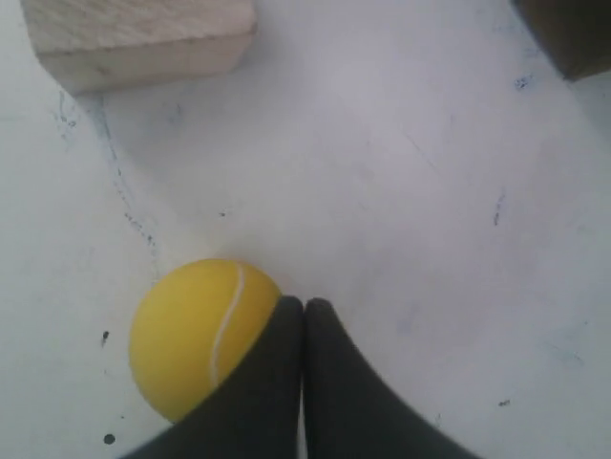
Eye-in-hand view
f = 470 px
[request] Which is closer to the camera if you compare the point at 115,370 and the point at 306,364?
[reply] The point at 306,364 is the nearer one.
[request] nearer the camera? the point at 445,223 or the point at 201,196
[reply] Should be the point at 201,196.
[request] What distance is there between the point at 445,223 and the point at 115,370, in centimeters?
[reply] The distance is about 16.3 centimetres.
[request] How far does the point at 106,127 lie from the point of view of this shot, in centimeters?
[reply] Roughly 18.4 centimetres.
